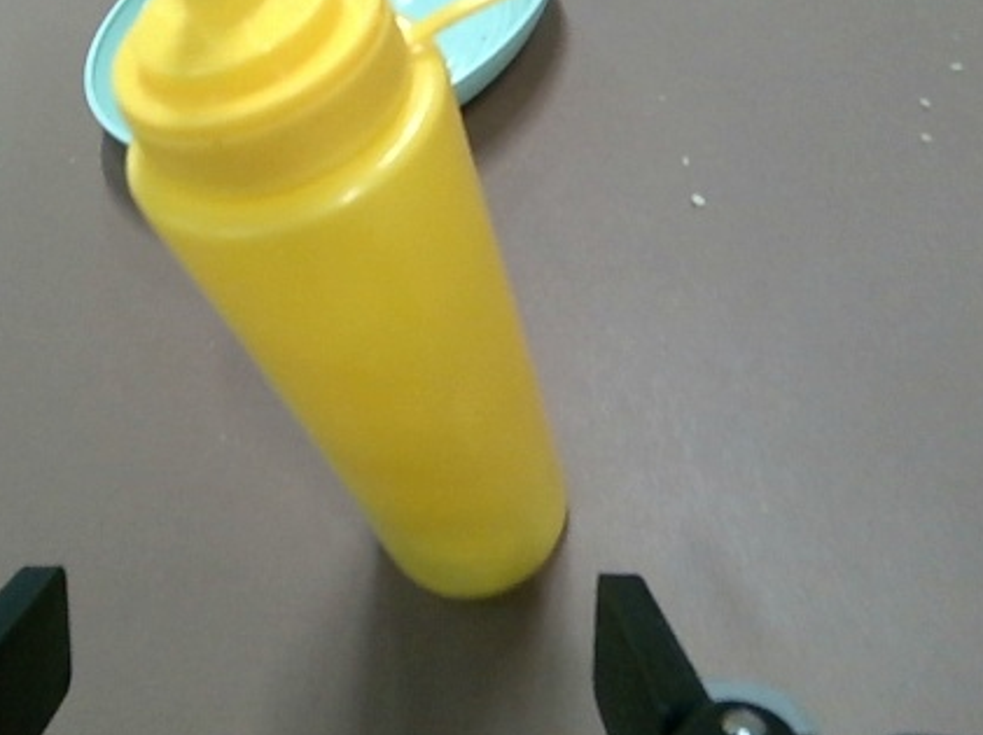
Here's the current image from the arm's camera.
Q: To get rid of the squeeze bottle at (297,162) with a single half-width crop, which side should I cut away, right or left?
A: left
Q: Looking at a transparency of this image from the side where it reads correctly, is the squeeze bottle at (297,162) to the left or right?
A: left
